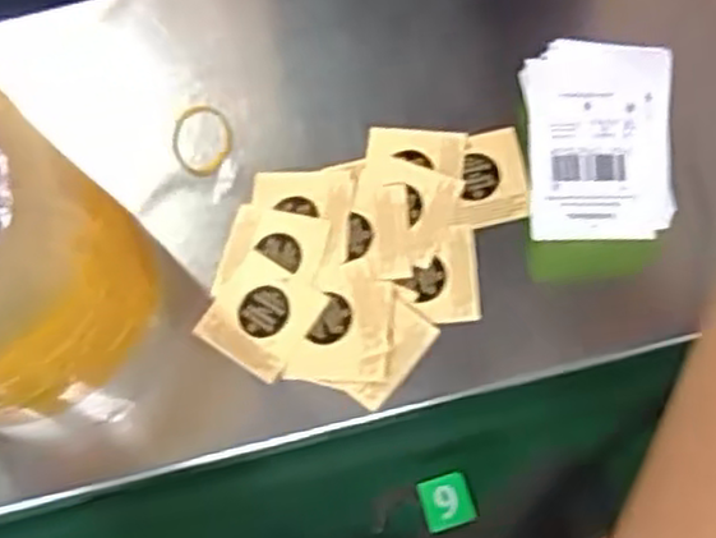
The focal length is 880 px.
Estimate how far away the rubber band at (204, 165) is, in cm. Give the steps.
Opposite edges: (202, 104), (202, 177)
Actual span ~ 3.3 cm
Span in pixels = 177 - 104 = 73 px
Distance from the camera = focal length * actual span / span in pixels = 880 * 3.3 / 73 = 39.8 cm
